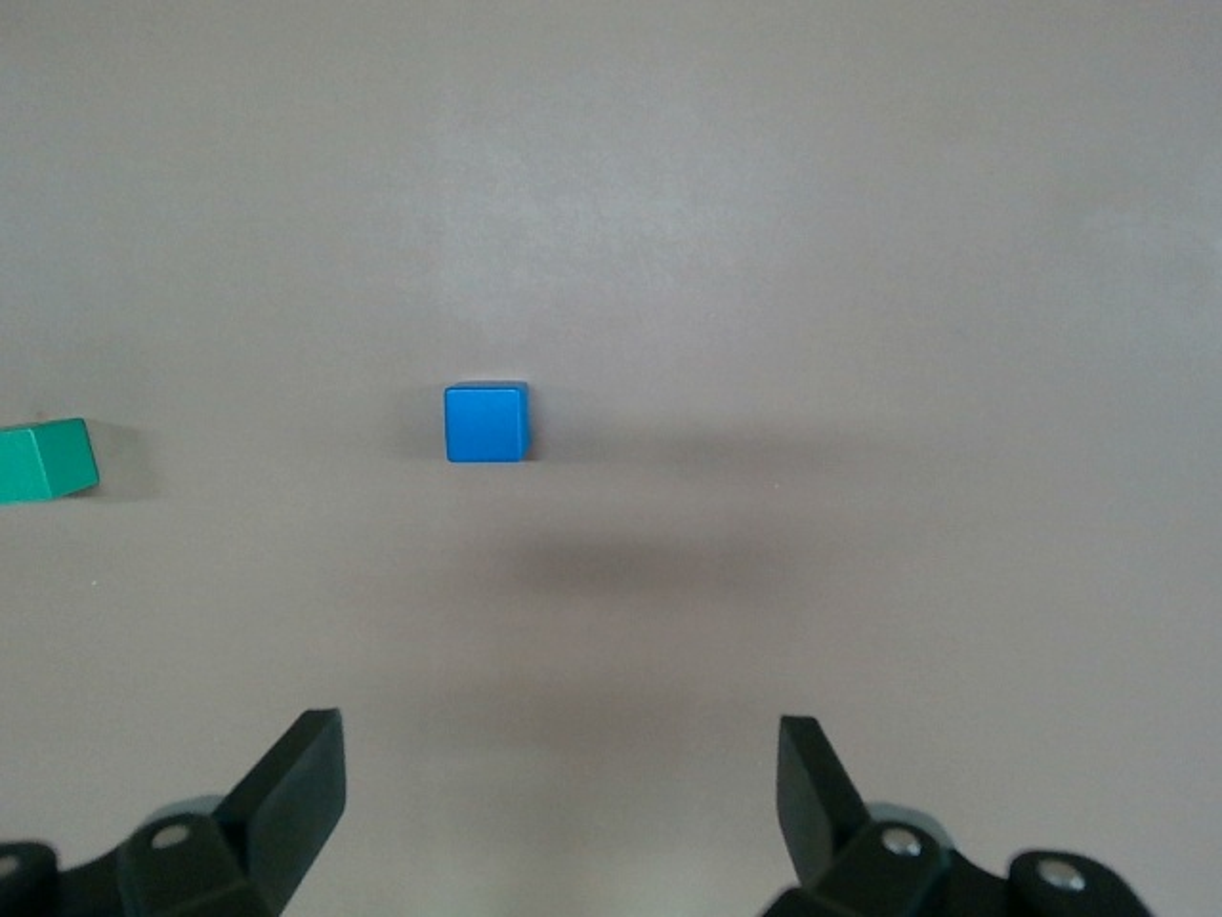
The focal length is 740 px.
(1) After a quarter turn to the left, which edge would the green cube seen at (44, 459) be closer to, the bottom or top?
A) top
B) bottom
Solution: B)
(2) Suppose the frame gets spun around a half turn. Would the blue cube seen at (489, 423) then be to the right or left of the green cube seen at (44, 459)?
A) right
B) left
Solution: B)
